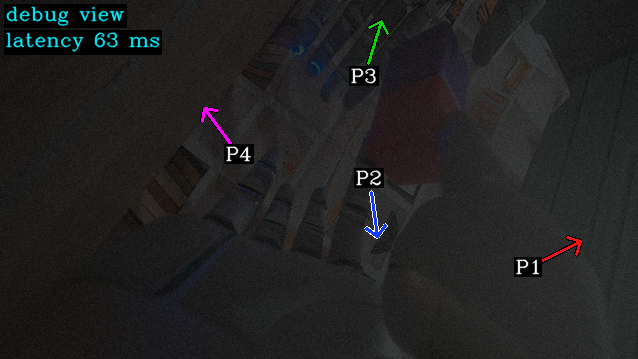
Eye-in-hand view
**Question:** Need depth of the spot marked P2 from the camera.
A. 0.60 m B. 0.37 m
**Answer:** A

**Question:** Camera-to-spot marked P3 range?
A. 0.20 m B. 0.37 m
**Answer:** A

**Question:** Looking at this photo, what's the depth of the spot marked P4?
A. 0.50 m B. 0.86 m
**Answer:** A

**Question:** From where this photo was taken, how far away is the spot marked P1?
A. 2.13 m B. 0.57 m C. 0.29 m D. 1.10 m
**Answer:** D

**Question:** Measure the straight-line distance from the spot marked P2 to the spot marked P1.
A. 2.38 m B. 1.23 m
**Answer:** B

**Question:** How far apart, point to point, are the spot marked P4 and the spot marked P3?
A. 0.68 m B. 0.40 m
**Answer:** B

